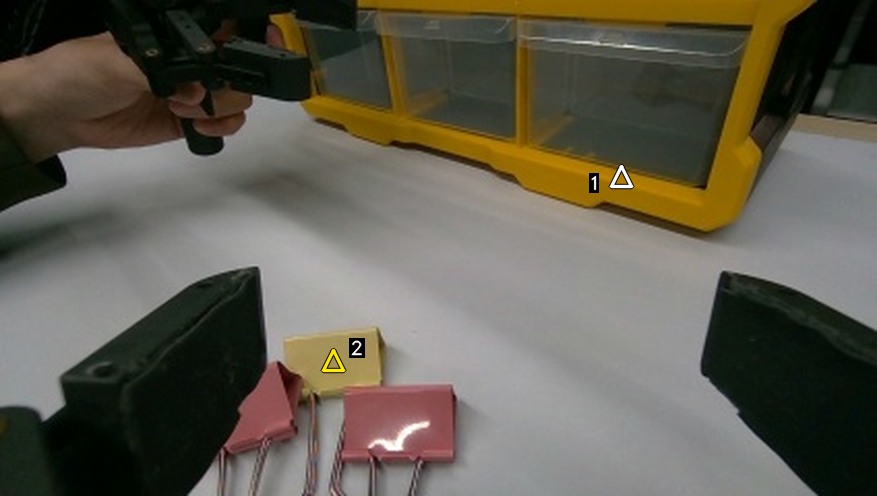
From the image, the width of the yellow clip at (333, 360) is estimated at 26 mm.
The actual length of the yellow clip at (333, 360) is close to 40 mm.
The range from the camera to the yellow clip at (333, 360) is 191 mm.
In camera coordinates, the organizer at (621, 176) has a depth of 262 mm.
